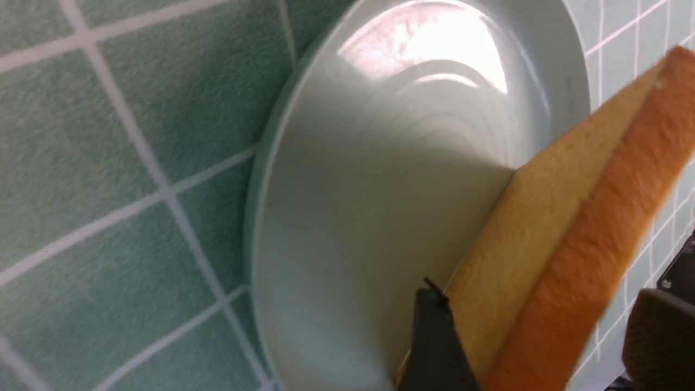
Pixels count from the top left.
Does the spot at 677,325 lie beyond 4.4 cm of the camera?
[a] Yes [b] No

a

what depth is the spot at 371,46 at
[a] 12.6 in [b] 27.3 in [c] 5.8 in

c

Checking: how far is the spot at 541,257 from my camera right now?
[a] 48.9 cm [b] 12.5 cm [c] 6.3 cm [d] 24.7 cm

b

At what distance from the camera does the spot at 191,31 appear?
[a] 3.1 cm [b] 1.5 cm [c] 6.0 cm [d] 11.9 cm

d

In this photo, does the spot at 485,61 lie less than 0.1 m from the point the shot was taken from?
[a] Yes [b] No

b

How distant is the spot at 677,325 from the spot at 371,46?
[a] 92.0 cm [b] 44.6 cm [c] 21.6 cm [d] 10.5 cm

d

